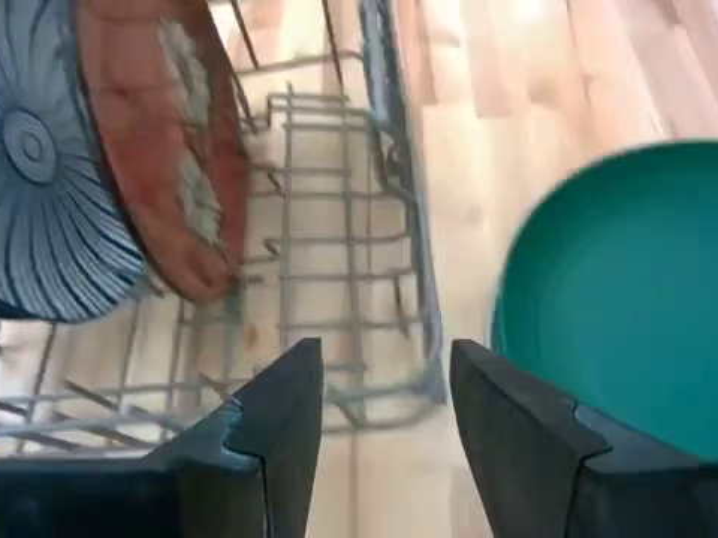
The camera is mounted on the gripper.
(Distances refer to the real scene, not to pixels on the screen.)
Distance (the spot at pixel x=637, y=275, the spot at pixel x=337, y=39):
33.3 cm
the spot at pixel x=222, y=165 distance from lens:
33.0 cm
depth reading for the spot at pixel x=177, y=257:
23.2 cm
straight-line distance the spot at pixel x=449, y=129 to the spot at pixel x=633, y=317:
19.7 cm
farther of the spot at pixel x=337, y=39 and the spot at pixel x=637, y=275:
the spot at pixel x=337, y=39
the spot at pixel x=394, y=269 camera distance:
34.7 cm
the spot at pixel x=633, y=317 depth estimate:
30.5 cm
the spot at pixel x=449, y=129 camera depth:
39.7 cm
